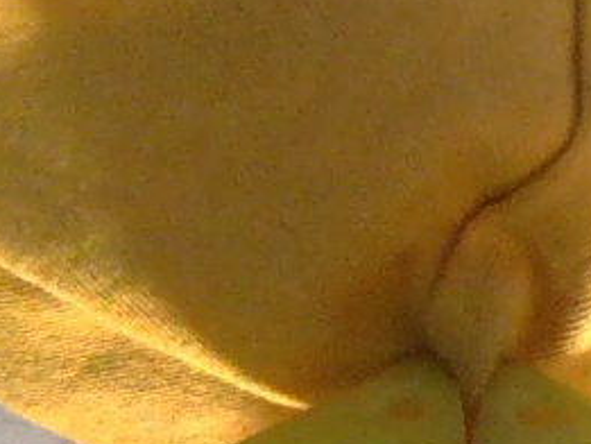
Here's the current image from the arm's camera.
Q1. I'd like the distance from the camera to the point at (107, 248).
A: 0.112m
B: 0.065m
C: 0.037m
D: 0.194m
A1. A

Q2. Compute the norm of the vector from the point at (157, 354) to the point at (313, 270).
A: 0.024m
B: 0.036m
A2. A

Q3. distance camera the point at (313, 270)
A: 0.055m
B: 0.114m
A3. B

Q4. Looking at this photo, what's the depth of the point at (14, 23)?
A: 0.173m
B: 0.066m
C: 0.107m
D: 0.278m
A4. C

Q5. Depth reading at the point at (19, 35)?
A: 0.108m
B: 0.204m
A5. A

